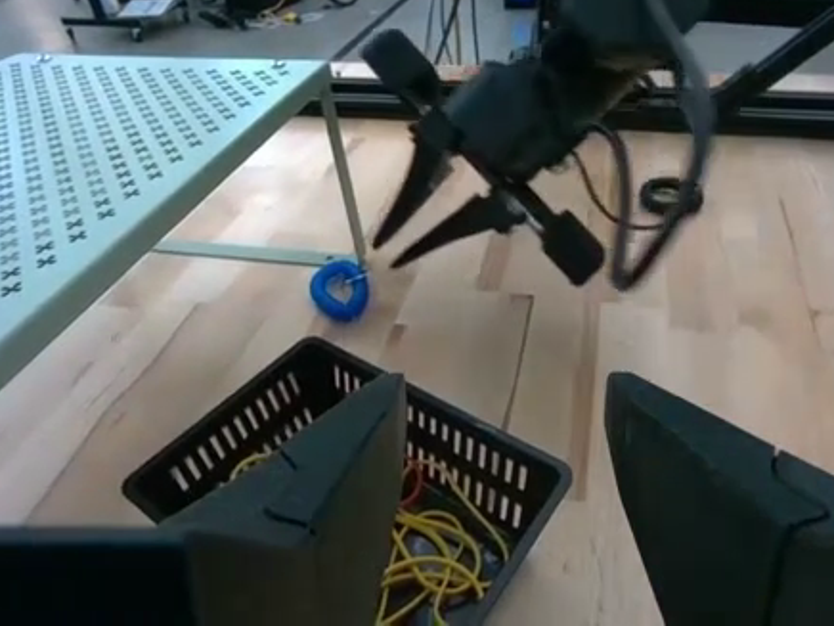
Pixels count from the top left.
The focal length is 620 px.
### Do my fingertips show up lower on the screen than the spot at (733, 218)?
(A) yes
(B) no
A

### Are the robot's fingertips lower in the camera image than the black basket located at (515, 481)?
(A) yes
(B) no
B

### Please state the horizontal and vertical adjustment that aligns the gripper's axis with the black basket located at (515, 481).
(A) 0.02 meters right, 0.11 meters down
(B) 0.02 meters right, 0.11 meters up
A

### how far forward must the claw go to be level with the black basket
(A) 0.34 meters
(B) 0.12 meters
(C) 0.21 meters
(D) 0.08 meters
B

